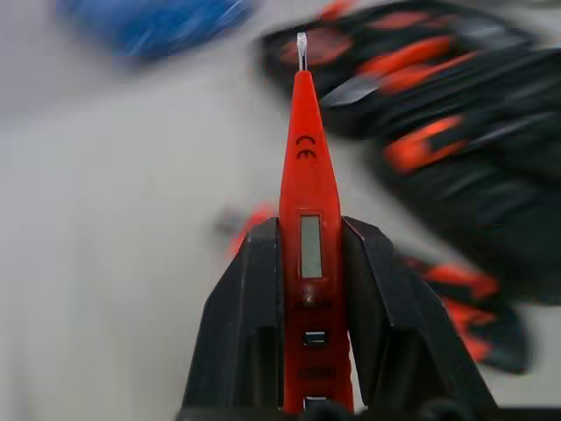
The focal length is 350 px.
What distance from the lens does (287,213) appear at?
90 mm

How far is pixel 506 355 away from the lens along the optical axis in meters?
0.14

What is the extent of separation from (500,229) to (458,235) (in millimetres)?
19

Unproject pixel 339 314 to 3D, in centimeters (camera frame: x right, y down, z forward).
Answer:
(1.4, 2.4, 8.2)

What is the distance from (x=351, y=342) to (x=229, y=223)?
0.10m

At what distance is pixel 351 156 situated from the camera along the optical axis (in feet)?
0.69

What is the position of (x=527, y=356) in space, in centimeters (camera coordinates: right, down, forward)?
(9.8, 5.7, 13.5)

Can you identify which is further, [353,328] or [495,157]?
[495,157]

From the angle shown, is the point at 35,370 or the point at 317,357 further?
the point at 35,370

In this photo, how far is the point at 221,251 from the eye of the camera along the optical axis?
0.17 metres

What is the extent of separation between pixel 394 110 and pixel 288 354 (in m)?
0.17

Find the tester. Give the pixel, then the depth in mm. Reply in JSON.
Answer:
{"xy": [308, 220], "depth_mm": 87}

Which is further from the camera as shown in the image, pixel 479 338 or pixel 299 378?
pixel 479 338

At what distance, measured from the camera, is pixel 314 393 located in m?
0.08

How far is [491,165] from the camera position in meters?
0.19

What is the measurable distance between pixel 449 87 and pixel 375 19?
0.11 m

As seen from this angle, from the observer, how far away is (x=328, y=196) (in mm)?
91

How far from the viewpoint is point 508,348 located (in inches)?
5.35
